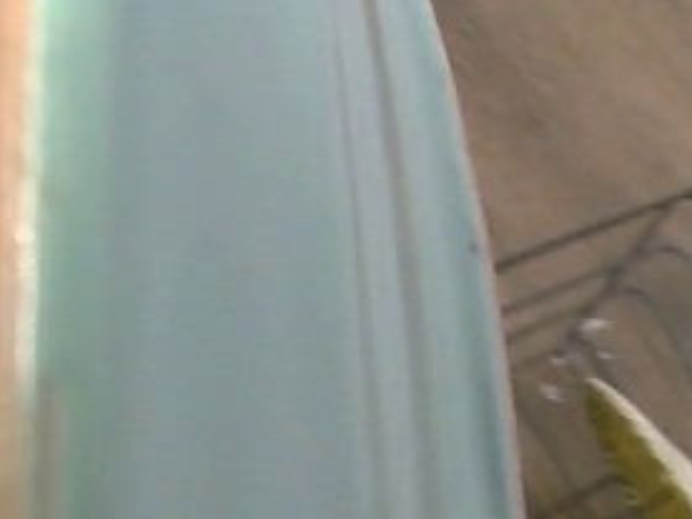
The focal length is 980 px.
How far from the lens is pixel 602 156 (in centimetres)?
52.1

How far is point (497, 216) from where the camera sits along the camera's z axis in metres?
0.48

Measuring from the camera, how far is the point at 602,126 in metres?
0.53

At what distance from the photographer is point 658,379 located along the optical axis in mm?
464

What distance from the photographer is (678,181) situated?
0.53 m
